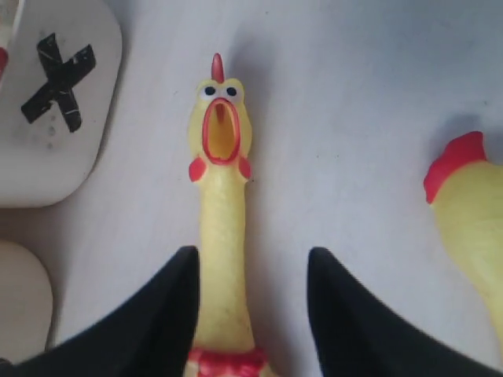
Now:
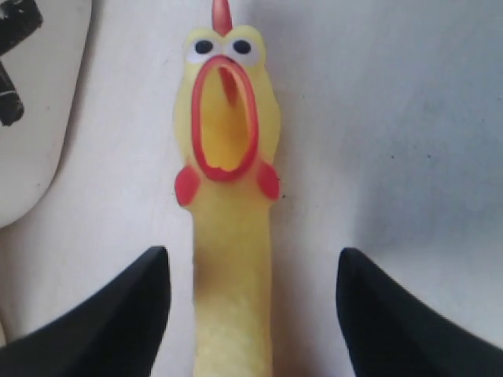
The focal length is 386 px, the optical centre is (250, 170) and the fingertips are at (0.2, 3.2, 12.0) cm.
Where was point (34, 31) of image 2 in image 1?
[90, 71]
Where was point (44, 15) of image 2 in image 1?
[97, 60]
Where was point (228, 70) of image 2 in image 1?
[224, 105]
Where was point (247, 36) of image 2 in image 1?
[234, 85]
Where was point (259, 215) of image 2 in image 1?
[239, 187]
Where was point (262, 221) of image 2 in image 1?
[241, 190]
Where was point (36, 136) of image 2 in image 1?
[86, 139]
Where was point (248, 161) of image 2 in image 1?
[234, 155]
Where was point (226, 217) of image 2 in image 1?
[221, 186]
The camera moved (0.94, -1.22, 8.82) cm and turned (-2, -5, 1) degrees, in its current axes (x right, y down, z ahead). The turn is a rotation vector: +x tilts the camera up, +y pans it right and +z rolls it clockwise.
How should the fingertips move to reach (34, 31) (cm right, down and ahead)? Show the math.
In image 1: (90, 71)
Lens distortion: small
With the camera's turn undone = (90, 71) rotated by (2, 5, -1) degrees = (125, 62)
Disparity in x = 125 − 34 = 91 px
Pixels from centre = 125 − 250 = -125 px
Depth = (focal length × move right − pixels from centre × move ahead) / disparity = (386 × 0.94 − (-125) × 8.82) / 91 = (362.84 − (-1102.5)) / 91 = 1465.34 / 91 = 16.1 cm
Right of the camera = (x − centre x) × depth / focal length = (34 − 250) × 16.1 / 386 = -9.0 cm
Down from the camera = (y − centre y) × depth / focal length = (31 − 170) × 16.1 / 386 = -5.8 cm
From the fingertips = (right, down, depth) − fingertips = (-9.0, -5.8, 16.1) − (0.2, 3.2, 12.0) = (-9.2, -9.0, 4.1) cm
Between the fingers? no
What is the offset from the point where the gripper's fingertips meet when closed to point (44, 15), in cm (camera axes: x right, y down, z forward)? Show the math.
In image 1: (97, 60)
Lens distortion: small
With the camera's turn undone = (97, 60) rotated by (2, 5, -1) degrees = (131, 51)
Disparity in x = 131 − 44 = 87 px
Pixels from centre = 131 − 250 = -119 px
Depth = (focal length × move right − pixels from centre × move ahead) / disparity = (386 × 0.94 − (-119) × 8.82) / 87 = (362.84 − (-1049.58)) / 87 = 1412.42 / 87 = 16.2 cm
Right of the camera ≈ -8.5 cm
Down from the camera ≈ -6.4 cm
From the fingertips = (right, down, depth) − fingertips = (-8.5, -6.4, 16.2) − (0.2, 3.2, 12.0) = (-8.7, -9.6, 4.2) cm
Between the fingers? no
